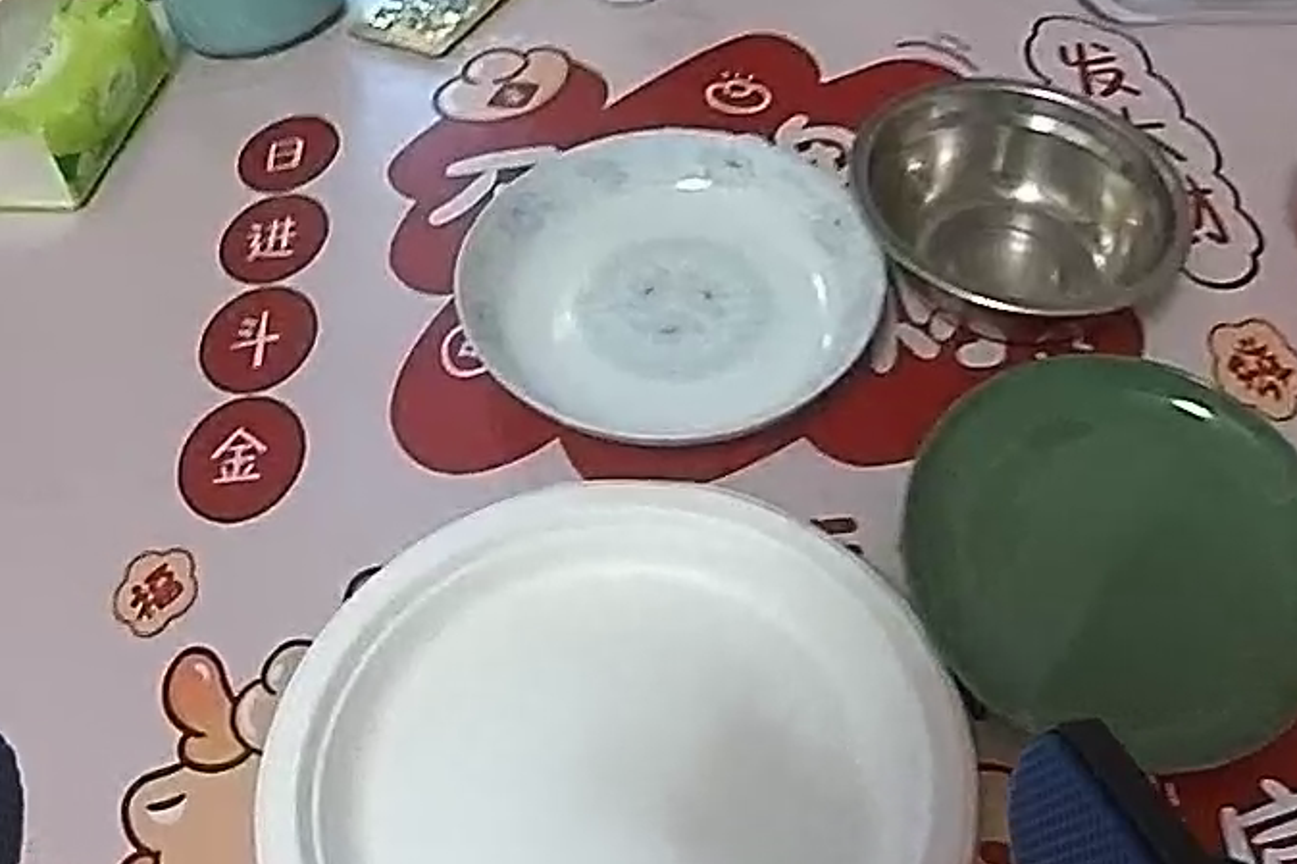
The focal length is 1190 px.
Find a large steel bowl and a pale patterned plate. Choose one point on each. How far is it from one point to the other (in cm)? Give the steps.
Large steel bowl: at (1022, 218), depth ≈ 50.0 cm
Pale patterned plate: at (670, 285), depth ≈ 50.2 cm
Difference across the image ≈ 16.9 cm
Depth difference = 50.2 - 50.0 = 0.2 cm
Distance = √(difference across the image² + depth difference²) = √(16.9² + 0.2²) = 16.9 cm
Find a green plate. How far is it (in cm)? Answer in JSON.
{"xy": [1128, 564], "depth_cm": 38.5}
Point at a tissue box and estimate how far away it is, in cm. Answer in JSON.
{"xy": [41, 93], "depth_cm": 59.3}
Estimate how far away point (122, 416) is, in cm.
50.8
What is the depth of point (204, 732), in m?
0.40
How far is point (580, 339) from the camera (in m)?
0.49
